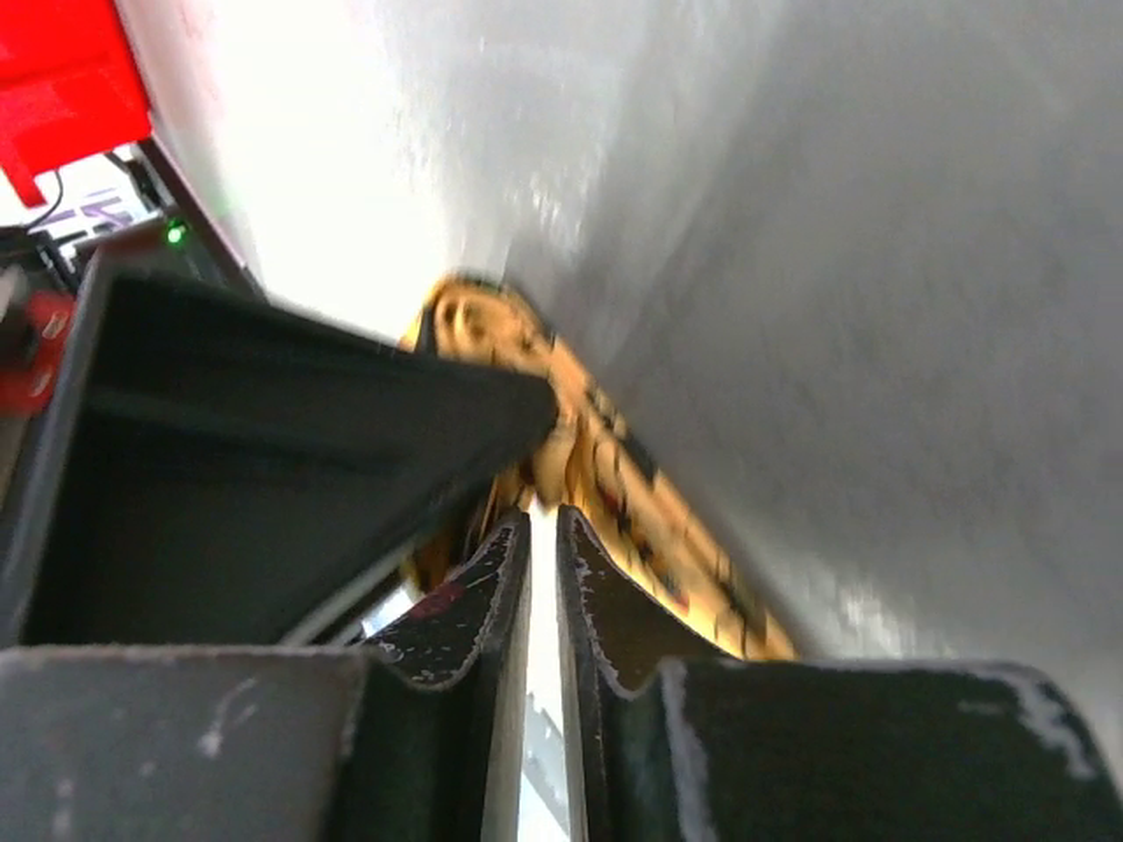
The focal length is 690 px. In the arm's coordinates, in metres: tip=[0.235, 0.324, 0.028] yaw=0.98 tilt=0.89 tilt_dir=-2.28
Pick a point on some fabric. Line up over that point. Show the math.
Fabric: at (590, 465)
Going straight down, the gripper lands at: (594, 487)
Error right in the image: about 0.006 m
Error up in the image: about 0.018 m
Image right, in the arm's axes = (cos(yaw), sin(yaw)) = (cos(0.98), sin(0.98)) = (0.557, 0.830)
Image up, in the arm's axes = (-sin(yaw), cos(yaw)) = (-0.830, 0.557)
Move = error right * image right + error up * image up = 0.006 * (0.557, 0.830) + 0.018 * (-0.830, 0.557) = (-0.012, 0.015) m
Target = tip + move = (0.235, 0.324) + (-0.012, 0.015) = (0.223, 0.339) m
Distance to move = sqrt((-0.012)^2 + 0.015^2) = 0.019 m
Already lined up (within 0.02 m)? 0.019 < 0.02, so yes
